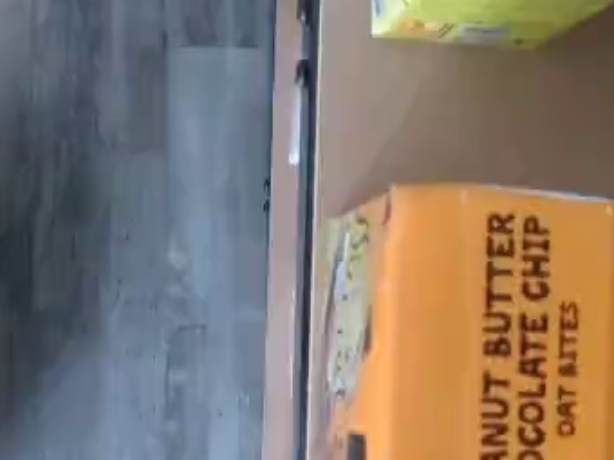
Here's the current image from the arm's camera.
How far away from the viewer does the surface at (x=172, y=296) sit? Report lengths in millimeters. 1028 mm
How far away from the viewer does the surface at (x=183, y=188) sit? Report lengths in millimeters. 1020 mm
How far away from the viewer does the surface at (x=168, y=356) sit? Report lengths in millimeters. 1025 mm
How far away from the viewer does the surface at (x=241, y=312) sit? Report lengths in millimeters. 1029 mm
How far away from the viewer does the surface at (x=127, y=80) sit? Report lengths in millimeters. 1016 mm
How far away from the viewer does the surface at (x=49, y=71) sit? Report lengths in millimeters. 1016 mm
